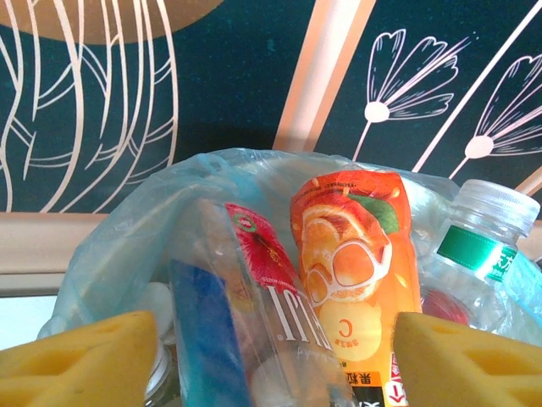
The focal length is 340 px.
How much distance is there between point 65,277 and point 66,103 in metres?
0.19

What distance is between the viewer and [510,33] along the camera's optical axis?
0.876 ft

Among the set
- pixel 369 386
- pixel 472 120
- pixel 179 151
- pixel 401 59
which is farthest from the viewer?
pixel 472 120

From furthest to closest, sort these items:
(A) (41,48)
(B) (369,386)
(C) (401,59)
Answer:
(C) (401,59), (A) (41,48), (B) (369,386)

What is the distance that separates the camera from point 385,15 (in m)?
0.24

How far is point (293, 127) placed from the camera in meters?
0.31

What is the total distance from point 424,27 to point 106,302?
0.921 ft

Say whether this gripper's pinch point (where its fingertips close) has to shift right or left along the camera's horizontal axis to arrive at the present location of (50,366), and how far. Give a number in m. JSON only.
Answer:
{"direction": "left", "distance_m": 0.049}

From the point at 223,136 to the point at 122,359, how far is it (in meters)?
0.25

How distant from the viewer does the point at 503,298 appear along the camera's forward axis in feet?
0.63

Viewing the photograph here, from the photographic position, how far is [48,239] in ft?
1.29

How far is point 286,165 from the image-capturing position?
206mm

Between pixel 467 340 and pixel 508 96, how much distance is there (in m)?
0.34

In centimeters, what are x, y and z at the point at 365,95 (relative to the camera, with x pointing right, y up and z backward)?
(8.5, 9.7, -29.5)

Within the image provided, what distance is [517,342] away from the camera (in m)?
0.07

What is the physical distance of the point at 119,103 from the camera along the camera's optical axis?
268 millimetres

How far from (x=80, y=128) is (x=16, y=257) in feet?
0.79

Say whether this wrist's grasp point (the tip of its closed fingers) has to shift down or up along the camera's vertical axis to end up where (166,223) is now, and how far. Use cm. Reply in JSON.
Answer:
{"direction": "up", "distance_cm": 2.6}

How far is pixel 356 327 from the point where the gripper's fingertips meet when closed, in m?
0.06

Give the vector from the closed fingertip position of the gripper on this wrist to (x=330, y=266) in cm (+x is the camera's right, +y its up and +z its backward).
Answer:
(2.7, 0.6, -6.2)

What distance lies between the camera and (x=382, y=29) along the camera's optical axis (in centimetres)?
25.0

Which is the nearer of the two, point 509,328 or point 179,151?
point 509,328

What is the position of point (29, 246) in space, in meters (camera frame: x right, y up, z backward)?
(-0.288, -0.049, -0.397)

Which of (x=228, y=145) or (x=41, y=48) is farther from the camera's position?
(x=228, y=145)

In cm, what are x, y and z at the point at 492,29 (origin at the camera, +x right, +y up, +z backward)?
(17.6, 13.9, -26.2)

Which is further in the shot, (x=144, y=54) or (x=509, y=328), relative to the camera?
(x=144, y=54)

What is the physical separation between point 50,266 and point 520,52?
1.854ft
